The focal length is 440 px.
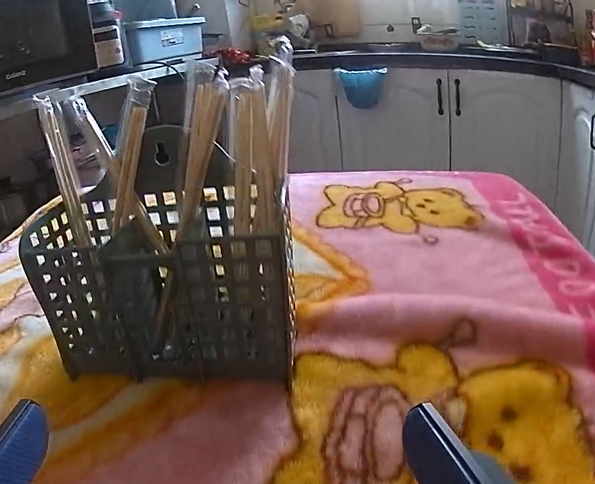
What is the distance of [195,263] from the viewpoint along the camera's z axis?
0.804 feet

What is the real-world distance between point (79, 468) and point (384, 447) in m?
0.181

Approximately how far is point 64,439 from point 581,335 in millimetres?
374

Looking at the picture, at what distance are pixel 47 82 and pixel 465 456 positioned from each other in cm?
103.3

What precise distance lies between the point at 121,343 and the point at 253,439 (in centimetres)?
11.3

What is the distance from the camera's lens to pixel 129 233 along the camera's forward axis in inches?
11.25

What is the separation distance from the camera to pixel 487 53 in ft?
4.561

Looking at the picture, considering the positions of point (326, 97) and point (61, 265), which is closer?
point (61, 265)

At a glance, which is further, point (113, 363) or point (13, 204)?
point (13, 204)

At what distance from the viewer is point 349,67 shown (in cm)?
146.9

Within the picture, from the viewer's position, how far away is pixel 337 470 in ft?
0.699

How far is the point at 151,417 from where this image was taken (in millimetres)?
253

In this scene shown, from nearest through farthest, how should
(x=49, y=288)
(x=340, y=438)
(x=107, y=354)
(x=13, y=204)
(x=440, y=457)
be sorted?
(x=440, y=457) < (x=340, y=438) < (x=49, y=288) < (x=107, y=354) < (x=13, y=204)

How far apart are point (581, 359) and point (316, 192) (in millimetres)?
427

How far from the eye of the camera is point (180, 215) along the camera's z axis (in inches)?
11.66

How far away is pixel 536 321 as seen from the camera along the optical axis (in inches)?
11.57

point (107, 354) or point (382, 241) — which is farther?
point (382, 241)

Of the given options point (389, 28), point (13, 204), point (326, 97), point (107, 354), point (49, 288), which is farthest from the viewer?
point (389, 28)

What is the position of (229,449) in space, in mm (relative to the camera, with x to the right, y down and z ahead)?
(-37, 119, 230)

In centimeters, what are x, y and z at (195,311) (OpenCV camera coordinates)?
(-6.2, 4.2, 26.0)

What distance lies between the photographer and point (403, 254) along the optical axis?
431mm

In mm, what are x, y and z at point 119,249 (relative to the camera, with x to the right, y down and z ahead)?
(-112, 4, 264)

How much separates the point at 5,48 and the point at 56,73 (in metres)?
0.139
